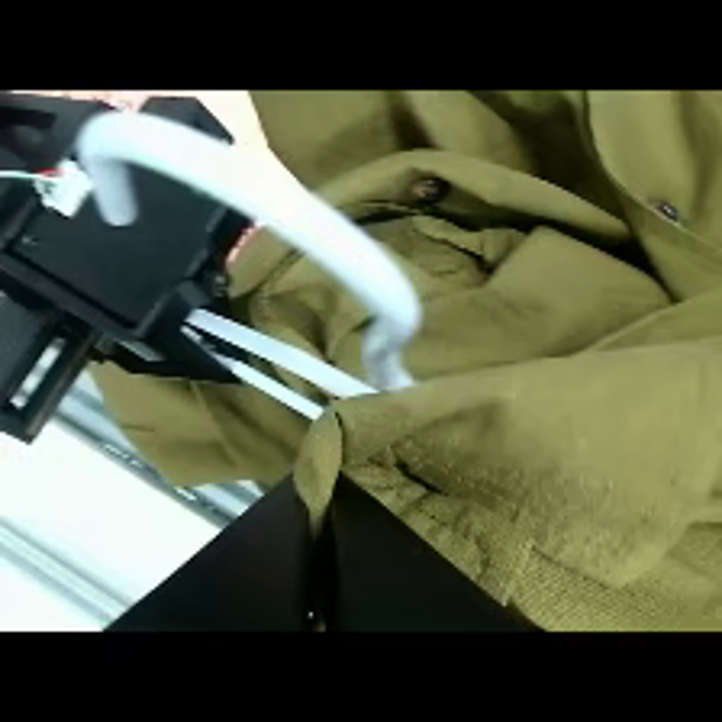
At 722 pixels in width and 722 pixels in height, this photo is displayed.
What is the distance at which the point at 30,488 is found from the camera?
51.3 cm

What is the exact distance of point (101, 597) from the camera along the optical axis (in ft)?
1.646

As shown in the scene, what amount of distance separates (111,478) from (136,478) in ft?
0.063

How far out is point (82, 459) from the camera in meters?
0.502

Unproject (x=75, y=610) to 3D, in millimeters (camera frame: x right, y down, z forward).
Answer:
(-163, 144, 508)

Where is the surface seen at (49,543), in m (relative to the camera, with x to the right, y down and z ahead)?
(-0.181, 0.098, 0.510)

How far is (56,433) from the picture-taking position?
0.508 m

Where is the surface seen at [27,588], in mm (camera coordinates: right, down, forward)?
(-200, 131, 517)

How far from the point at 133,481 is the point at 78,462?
0.141 ft

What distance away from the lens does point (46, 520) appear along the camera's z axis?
51.1 centimetres

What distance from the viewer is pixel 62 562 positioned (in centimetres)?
50.8

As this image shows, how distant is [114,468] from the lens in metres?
0.496

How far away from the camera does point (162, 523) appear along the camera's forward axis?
489mm

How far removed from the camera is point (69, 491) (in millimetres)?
506
